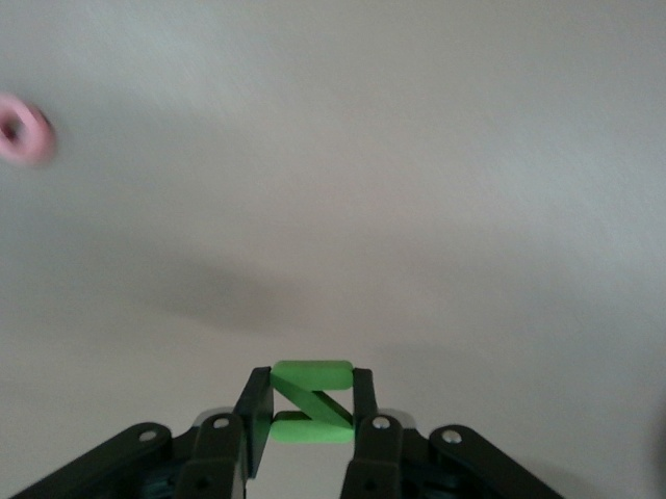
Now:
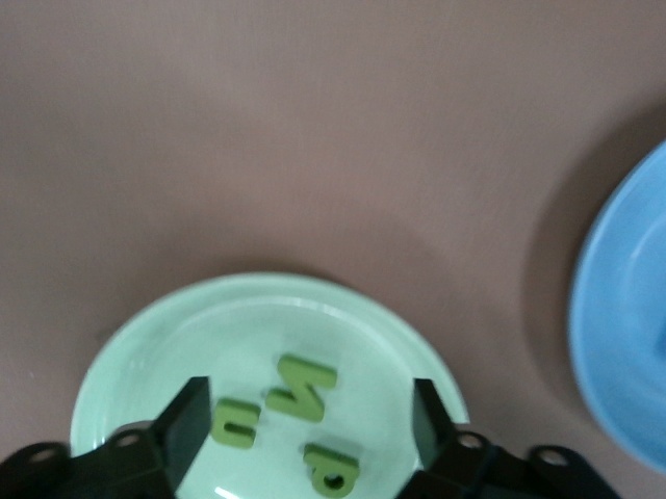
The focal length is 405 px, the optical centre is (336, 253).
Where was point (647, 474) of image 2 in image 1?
out of view
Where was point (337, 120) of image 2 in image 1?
[481, 406]
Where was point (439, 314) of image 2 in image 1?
out of view
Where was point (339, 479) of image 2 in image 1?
out of view
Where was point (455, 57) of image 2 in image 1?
[560, 346]
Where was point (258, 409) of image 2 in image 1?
out of view
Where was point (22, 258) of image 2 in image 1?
out of view
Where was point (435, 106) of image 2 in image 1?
[552, 380]
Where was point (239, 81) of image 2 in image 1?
[405, 400]
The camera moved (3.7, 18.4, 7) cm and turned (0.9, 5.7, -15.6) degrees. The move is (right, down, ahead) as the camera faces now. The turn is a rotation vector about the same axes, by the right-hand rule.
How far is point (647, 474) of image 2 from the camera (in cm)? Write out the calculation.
Match in image 1: out of view, so can't triangulate
Depth by eye: about 22.8 cm
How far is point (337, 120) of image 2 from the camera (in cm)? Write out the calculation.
Match in image 1: (481, 406)
Lens distortion: small
Corrected for the turn = (481, 406) rotated by (-0.9, -5.7, 15.6) degrees = (392, 437)
Disparity in y = 437 - 120 = 317 px
Pixels from centre = 437 - 253 = 184 px
Depth = (focal length * move down - pixels from centre * move ahead) / disparity = (405 * 18.4 - 184 * 7) / 317 = (7452 - 1288) / 317 = 6164 / 317 = 19.4 cm
